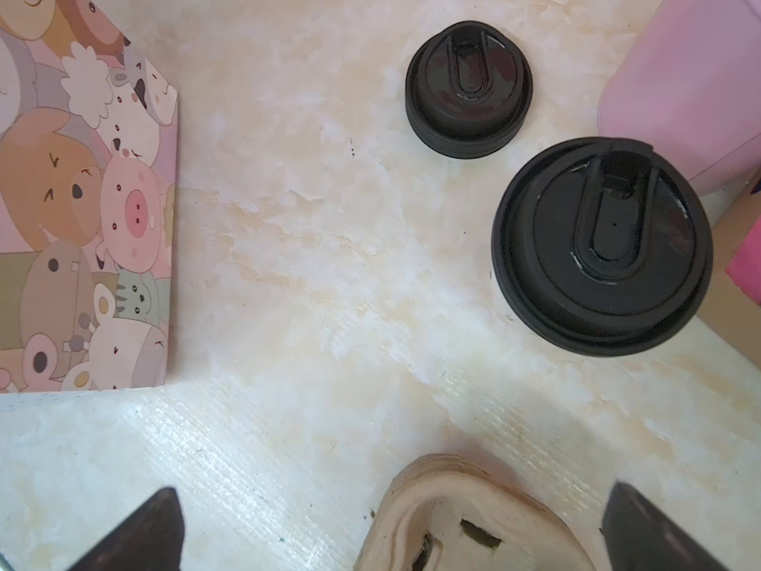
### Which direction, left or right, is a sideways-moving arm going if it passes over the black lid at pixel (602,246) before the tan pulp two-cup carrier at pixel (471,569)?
left

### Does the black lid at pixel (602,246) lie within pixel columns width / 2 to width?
yes

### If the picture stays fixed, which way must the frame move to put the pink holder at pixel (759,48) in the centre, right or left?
right

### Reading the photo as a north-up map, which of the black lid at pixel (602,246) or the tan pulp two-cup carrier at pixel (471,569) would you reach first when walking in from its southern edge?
the tan pulp two-cup carrier

